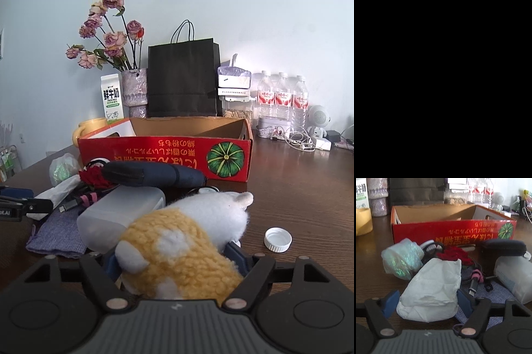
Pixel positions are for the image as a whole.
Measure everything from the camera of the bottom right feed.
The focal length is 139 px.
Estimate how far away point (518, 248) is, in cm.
18.7
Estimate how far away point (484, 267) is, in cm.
25.8
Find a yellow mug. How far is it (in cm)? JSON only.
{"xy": [358, 223], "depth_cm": 38.9}
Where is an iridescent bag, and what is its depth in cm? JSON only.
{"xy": [401, 260], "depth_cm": 20.0}
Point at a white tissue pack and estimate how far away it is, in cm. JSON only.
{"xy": [433, 293], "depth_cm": 14.4}
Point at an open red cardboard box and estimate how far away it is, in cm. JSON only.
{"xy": [448, 232], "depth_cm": 29.2}
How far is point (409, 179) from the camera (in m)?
0.57
